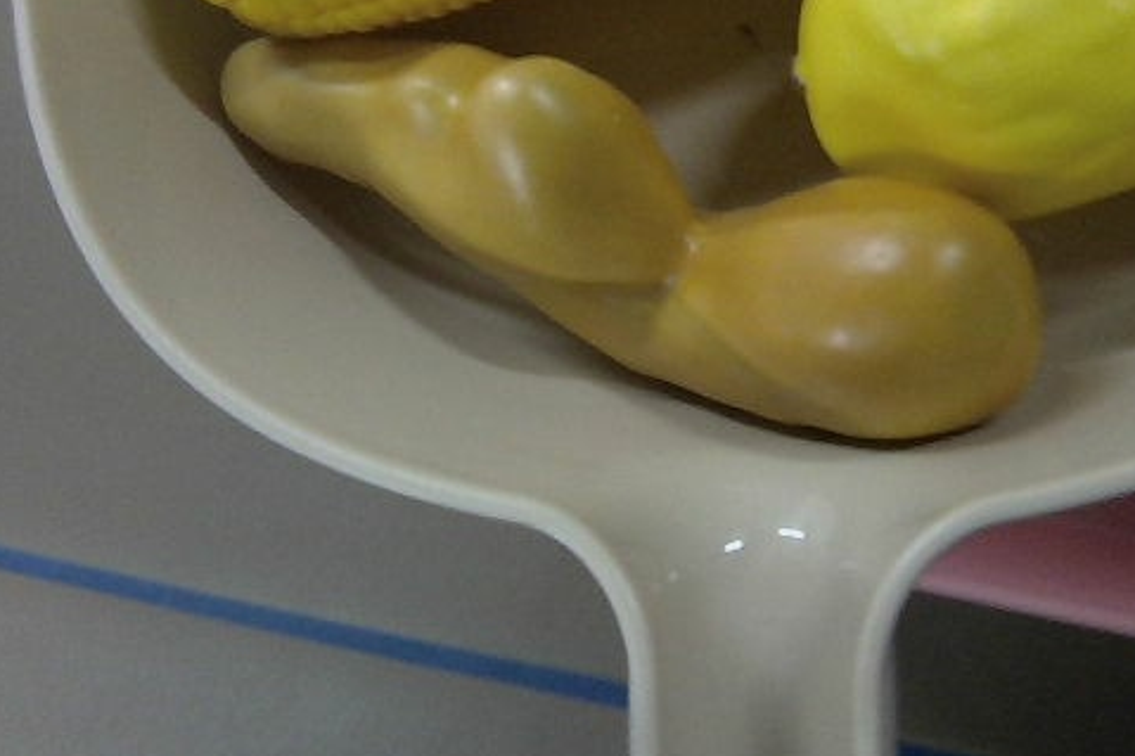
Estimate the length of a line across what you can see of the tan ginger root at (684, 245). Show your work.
True size ≈ 12.2 cm
Opposite edges: (223, 88), (1037, 366)
Size in the image = √((1037 - 223)² + (366 - 88)²) = 860 px
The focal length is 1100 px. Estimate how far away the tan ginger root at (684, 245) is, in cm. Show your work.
Distance = focal length · true size / size in the image = 1100 · 12.2 / 860 = 15.6 cm
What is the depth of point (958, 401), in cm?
13.0
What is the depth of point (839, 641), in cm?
12.2
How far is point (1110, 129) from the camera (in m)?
0.124
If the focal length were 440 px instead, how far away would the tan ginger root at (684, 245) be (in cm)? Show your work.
Distance = focal length · true size / size in the image = 440 · 12.2 / 860 = 6.2 cm
